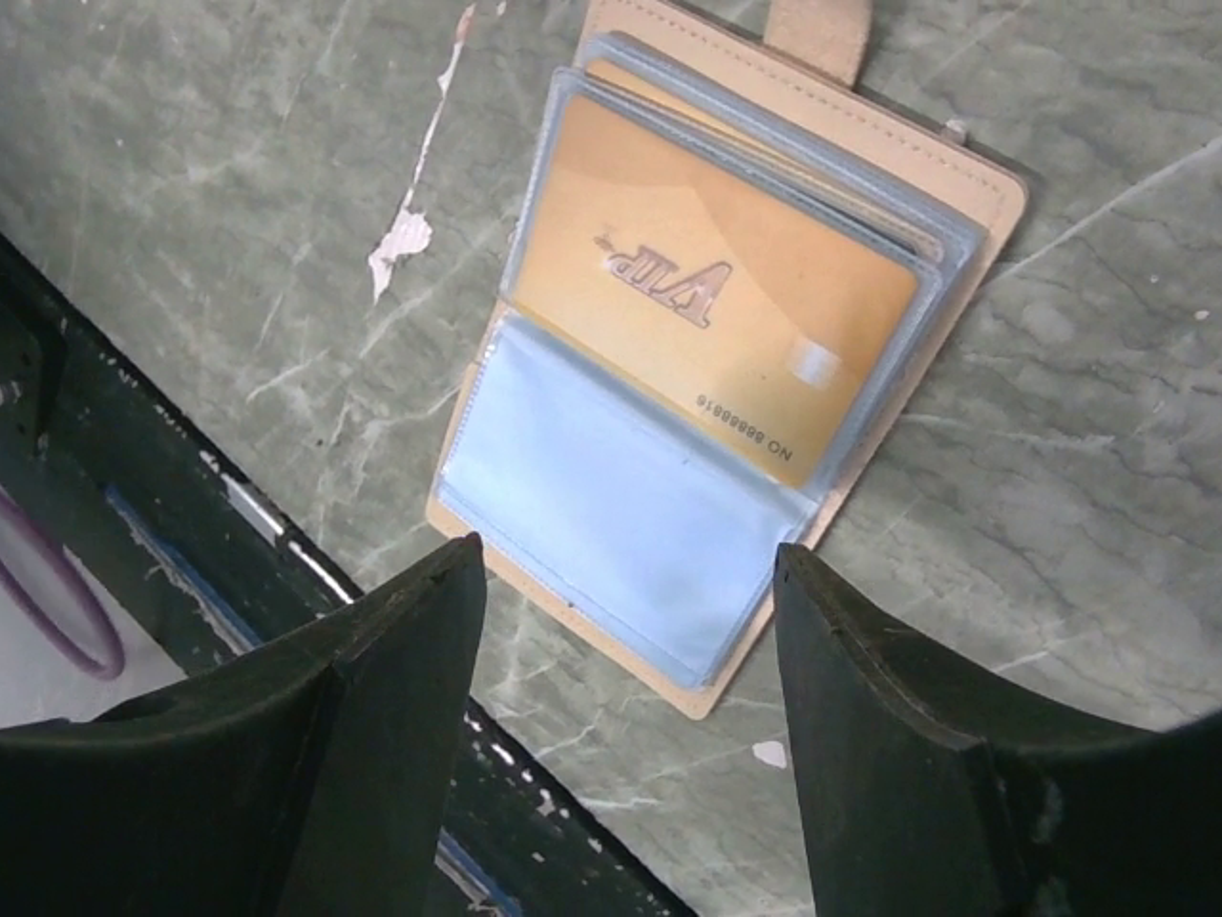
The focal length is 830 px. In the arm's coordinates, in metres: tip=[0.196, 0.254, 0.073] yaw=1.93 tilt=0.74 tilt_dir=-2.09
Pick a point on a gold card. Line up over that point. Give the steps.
Gold card: pixel (728, 304)
Spot straight below the gripper: (750, 471)
Gap right in the picture ~ -0.004 m
Gap up in the picture ~ 0.039 m
Picture right, in the arm's axes = (cos(yaw), sin(yaw)) = (cos(1.93), sin(1.93)) = (-0.352, 0.936)
Picture up, in the arm's axes = (-sin(yaw), cos(yaw)) = (-0.936, -0.352)
Move = gap right * picture right + gap up * picture up = -0.004 * (-0.352, 0.936) + 0.039 * (-0.936, -0.352) = (-0.035, -0.017) m
New position = tip + move = (0.196, 0.254) + (-0.035, -0.017) = (0.161, 0.237) m
Distance to move = sqrt((-0.035)**2 + (-0.017)**2) = 0.039 m
Lined up before moving (within 0.02 m)? 0.039 >= 0.02, so no
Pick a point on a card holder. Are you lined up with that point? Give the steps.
Card holder: pixel (632, 514)
Spot straight below the gripper: (750, 471)
Gap right in the picture ~ -0.031 m
Gap up in the picture ~ -0.016 m
Picture right, in the arm's axes = (cos(yaw), sin(yaw)) = (cos(1.93), sin(1.93)) = (-0.352, 0.936)
Picture up, in the arm's axes = (-sin(yaw), cos(yaw)) = (-0.936, -0.352)
Move = gap right * picture right + gap up * picture up = -0.031 * (-0.352, 0.936) + (-0.016) * (-0.936, -0.352) = (0.026, -0.023) m
New position = tip + move = (0.196, 0.254) + (0.026, -0.023) = (0.222, 0.231) m
Distance to move = sqrt(0.026**2 + (-0.023)**2) = 0.035 m
Lined up (within 0.02 m)? 0.035 >= 0.02, so no
